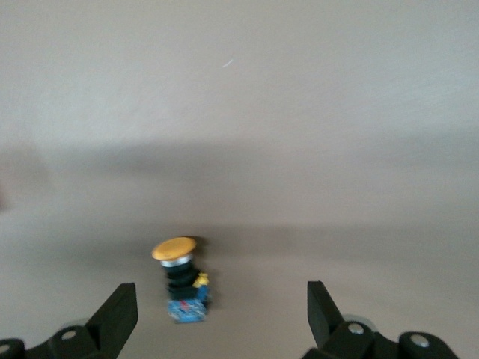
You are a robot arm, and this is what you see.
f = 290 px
### How should I move, left or right, to get my gripper in line with the button located at column 179, row 278? Tell me briefly.
I'm going with left.

### Along the gripper's pointing direction, would the button located at column 179, row 278 lie beyond a 29 cm advance? Reply YES or NO.
NO

